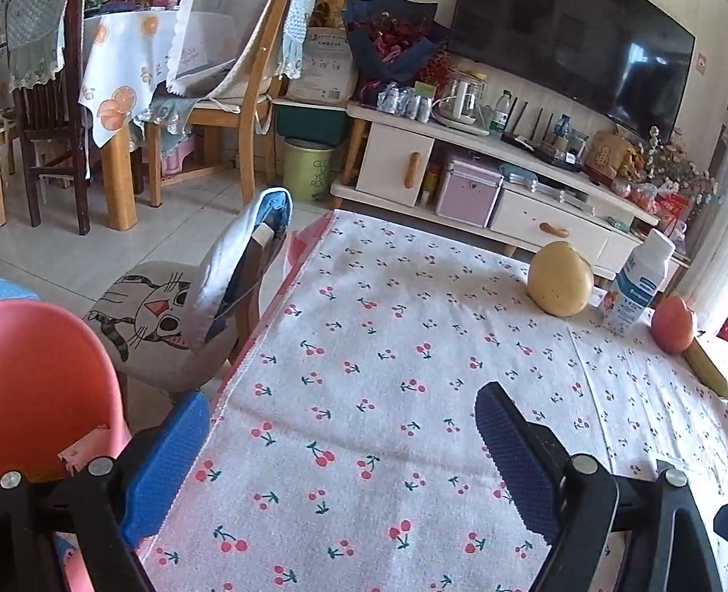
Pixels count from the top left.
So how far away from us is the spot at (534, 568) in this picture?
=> approx. 153 mm
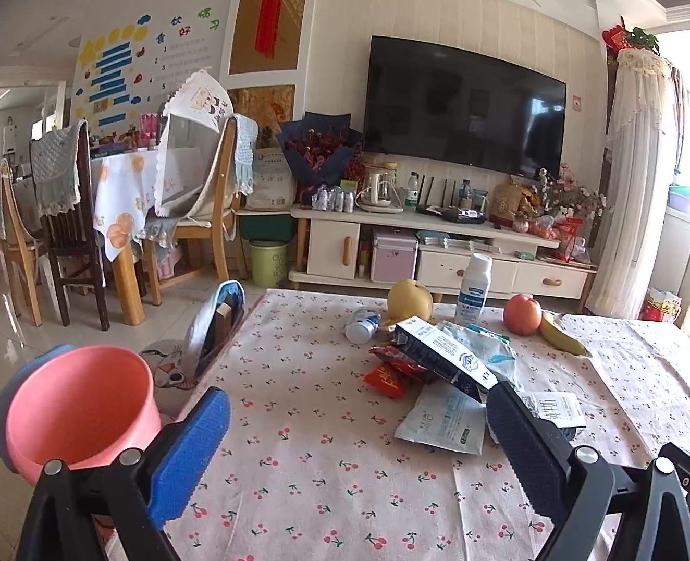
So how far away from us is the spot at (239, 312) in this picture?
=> approx. 679 mm
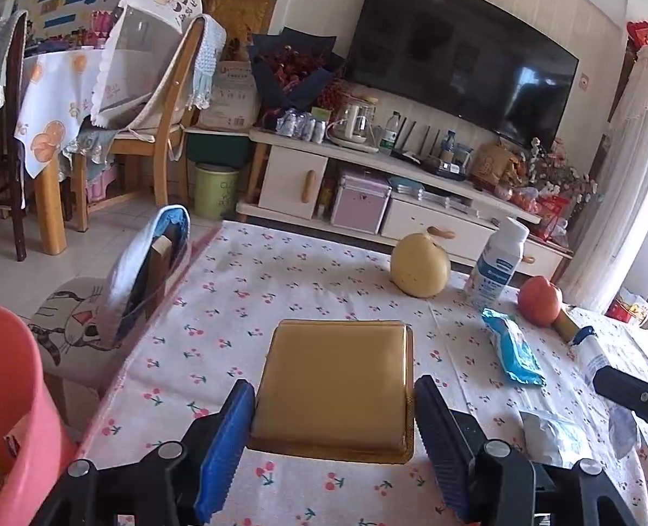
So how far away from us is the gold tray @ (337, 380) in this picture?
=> approx. 111 mm
